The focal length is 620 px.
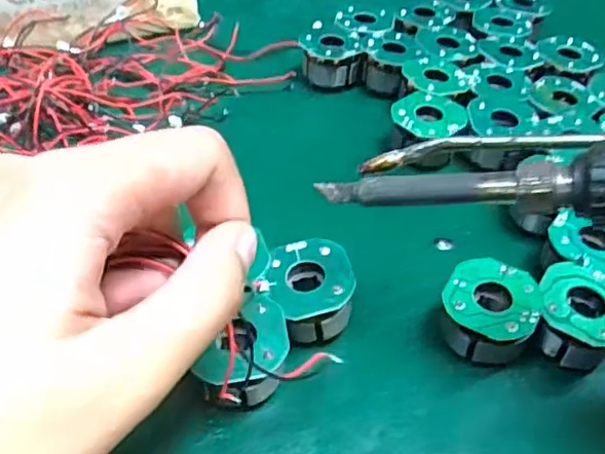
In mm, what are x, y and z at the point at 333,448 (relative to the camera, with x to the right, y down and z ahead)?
(9, 65, 184)

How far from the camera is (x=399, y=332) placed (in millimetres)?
214

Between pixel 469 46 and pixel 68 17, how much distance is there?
202mm

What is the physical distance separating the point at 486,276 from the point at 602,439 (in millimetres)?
60

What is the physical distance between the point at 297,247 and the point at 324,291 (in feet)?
0.07

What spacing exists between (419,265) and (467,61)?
119 millimetres

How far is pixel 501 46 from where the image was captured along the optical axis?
1.020 ft

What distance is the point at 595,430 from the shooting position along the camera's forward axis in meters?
0.19

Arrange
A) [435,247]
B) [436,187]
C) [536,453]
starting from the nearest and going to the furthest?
1. [436,187]
2. [536,453]
3. [435,247]

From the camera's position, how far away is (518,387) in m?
0.20

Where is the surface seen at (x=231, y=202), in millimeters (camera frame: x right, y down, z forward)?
(-18, -6, 158)

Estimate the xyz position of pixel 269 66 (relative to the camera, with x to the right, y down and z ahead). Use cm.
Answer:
(-1.7, -8.6, 33.2)

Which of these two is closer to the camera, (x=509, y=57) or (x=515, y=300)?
(x=515, y=300)

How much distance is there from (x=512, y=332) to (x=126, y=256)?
0.12m

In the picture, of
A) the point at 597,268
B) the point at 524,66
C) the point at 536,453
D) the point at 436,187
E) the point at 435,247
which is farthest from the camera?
the point at 524,66

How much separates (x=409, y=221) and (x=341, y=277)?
2.52 inches

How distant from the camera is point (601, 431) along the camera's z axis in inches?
7.45

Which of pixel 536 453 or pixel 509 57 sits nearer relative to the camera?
pixel 536 453

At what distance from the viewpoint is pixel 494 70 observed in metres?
0.29

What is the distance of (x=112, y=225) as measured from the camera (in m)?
0.13

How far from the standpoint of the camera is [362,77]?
31.1 cm

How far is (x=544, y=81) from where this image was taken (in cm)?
28.7

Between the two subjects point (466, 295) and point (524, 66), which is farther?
point (524, 66)
